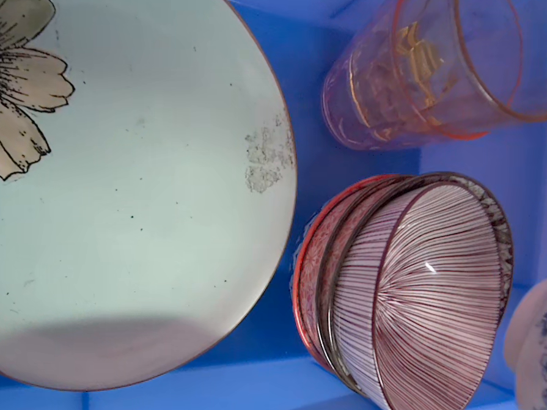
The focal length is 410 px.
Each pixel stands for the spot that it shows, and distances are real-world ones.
### How far is the spot at 44,168 from the spot at 7,382?
The estimated distance from the spot at 7,382 to the spot at 44,168 is 4.4 inches.

### Depth order question: does the spot at 495,170 come after the spot at 46,201 going away from the camera? Answer yes or no.
yes

### Estimate the distance from the camera to the spot at 44,168.
The z-distance from the camera to the spot at 44,168 is 7.7 inches.

